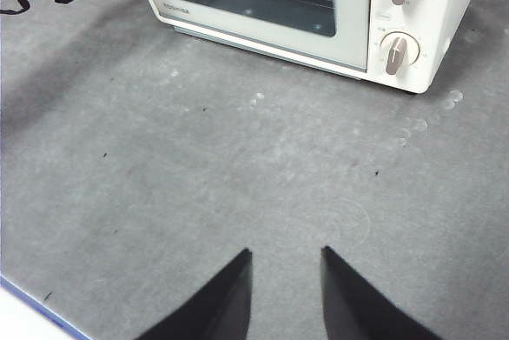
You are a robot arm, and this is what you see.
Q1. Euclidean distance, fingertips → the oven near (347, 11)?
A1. 30.6 cm

